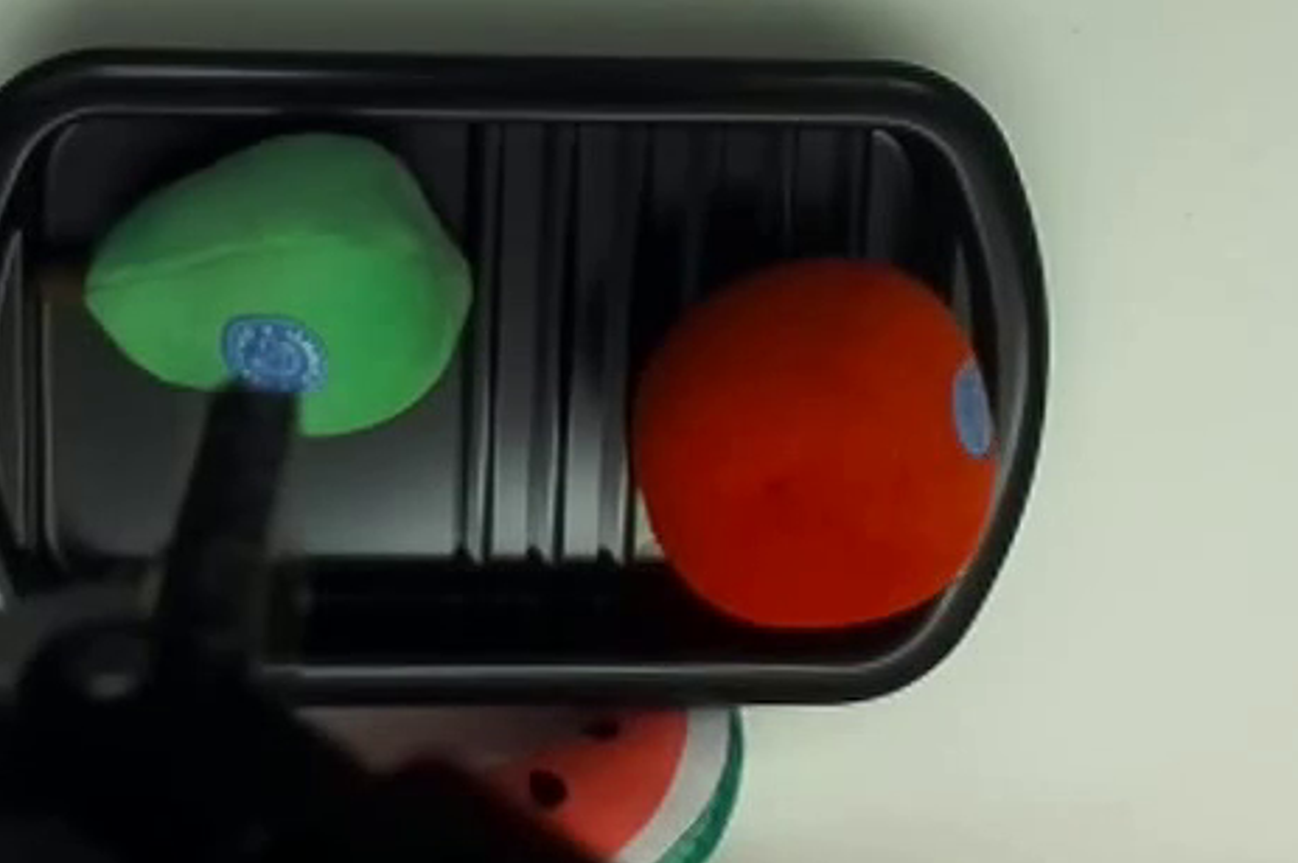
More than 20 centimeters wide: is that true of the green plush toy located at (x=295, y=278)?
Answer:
No.
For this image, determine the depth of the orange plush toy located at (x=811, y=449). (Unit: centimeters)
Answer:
42.2 centimeters from the camera.
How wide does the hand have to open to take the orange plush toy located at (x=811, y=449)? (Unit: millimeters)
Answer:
I'd estimate 75 millimeters.
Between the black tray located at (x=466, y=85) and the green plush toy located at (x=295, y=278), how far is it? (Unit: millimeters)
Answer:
Somewhere around 62 millimeters.
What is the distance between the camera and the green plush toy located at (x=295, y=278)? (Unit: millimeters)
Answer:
About 425 millimeters from the camera.
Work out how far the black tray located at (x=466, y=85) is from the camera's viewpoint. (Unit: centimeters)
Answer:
It's roughly 45.4 centimeters from the lens.
